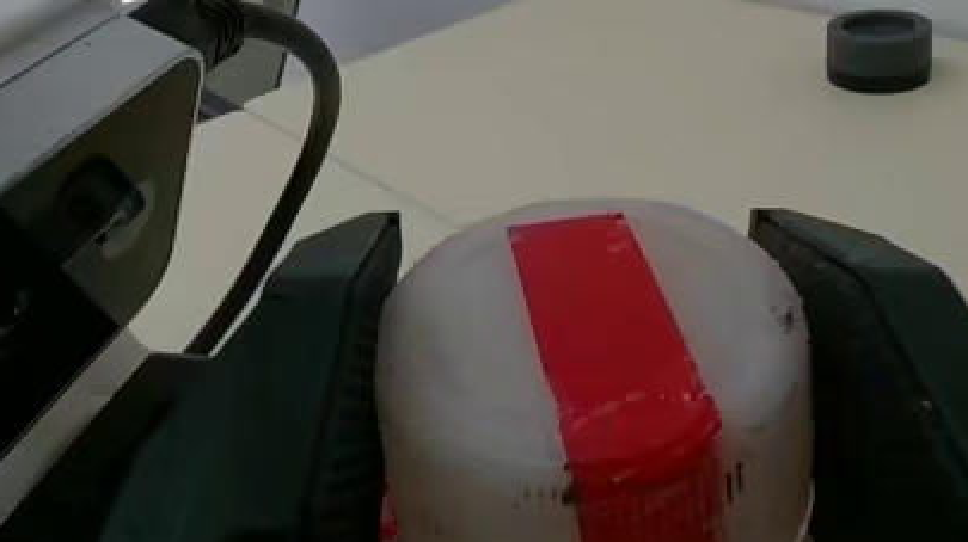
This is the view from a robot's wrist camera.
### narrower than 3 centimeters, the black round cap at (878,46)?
Nope.

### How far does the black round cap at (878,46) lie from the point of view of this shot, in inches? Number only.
22.0

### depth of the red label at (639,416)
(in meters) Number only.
0.070

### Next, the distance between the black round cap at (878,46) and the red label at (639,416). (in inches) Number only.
21.4

